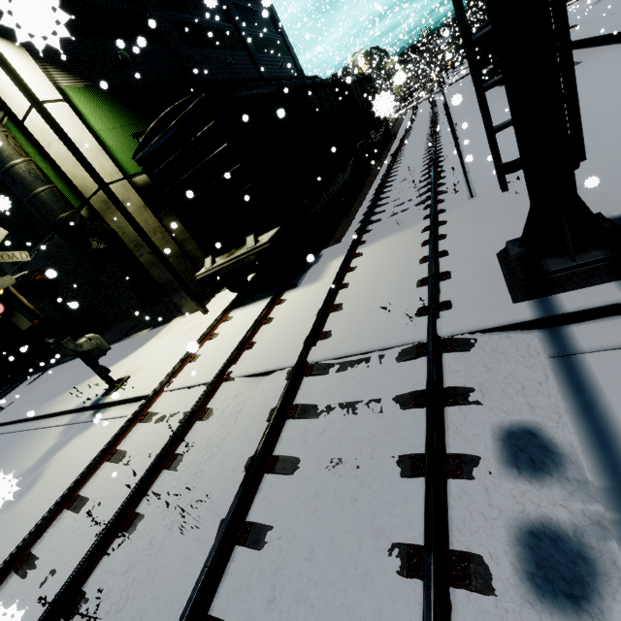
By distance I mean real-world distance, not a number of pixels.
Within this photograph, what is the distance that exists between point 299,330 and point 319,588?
413cm

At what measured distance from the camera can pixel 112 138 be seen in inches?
416

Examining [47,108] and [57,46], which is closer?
[57,46]

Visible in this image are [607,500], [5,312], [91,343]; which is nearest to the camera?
[607,500]

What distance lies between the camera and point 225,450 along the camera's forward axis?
4570 mm

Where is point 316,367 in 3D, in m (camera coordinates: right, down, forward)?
(0.10, 0.89, 4.89)

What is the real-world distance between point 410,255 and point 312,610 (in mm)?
5638

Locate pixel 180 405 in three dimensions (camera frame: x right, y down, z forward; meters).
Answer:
(-2.66, 1.95, 6.39)

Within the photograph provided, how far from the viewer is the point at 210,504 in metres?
3.84

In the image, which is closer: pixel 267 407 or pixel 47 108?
pixel 267 407

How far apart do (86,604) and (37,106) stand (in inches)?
419

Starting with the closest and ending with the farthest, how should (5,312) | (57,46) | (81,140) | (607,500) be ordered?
1. (57,46)
2. (607,500)
3. (5,312)
4. (81,140)

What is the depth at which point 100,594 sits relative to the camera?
11.9 feet

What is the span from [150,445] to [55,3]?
20.7 ft

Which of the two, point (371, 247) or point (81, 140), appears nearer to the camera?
point (371, 247)

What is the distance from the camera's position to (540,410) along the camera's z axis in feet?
9.25

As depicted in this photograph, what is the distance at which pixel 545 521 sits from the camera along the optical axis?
2.19 meters

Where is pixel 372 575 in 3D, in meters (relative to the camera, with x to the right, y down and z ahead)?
(0.48, 2.05, 2.40)

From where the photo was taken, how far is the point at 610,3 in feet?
85.0

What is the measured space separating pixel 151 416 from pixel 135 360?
4.93m

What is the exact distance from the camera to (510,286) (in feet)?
13.1

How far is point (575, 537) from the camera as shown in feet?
6.84

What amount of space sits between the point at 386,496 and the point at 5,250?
18.2 m
